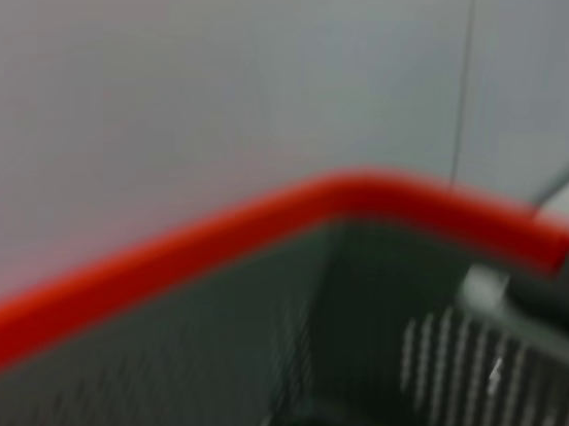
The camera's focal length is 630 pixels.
Please verify whether the lens is less than 600 mm from the spot at pixel (82,351). Yes or no?
Yes

So how far away from us is the spot at pixel (282,328) in this picture? I need it in millimetres. No need to be exact. Number only.
336

Can you tell me whether the spot at pixel (548,261) or the spot at pixel (291,104) is closer to the camera?
spot at pixel (548,261)

What's the range from the camera to the spot at pixel (567,360)? I need it in millimetres. No need to be exact. Number only.
288

